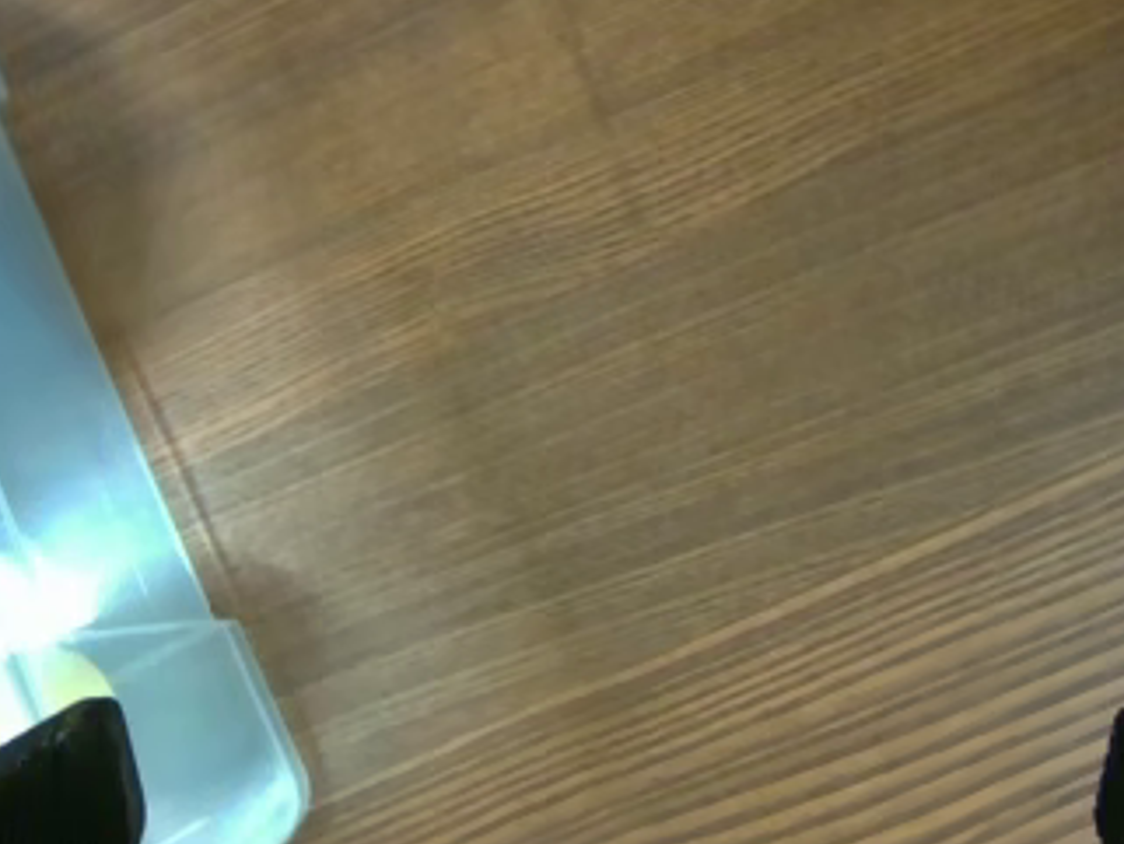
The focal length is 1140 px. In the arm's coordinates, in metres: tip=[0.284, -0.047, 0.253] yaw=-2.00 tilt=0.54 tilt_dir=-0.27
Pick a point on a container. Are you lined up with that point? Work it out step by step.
Container: pixel (22, 562)
Spot straight below the gripper: (732, 541)
Gap right in the image ≈ -0.166 m
Gap up in the image ≈ 0.000 m
Image right, in the arm's axes = (cos(yaw), sin(yaw)) = (cos(-2.00), sin(-2.00)) = (-0.416, -0.909)
Image up, in the arm's axes = (-sin(yaw), cos(yaw)) = (0.909, -0.416)
Move = gap right × image right + gap up × image up = -0.166 × (-0.416, -0.909) + 0.000 × (0.909, -0.416) = (0.069, 0.151) m
New position = tip + move = (0.284, -0.047) + (0.069, 0.151) = (0.353, 0.104) m
Length of the move = √(0.069² + 0.151²) = 0.166 m
Lined up (within 0.02 m)? 0.166 ≥ 0.02, so no
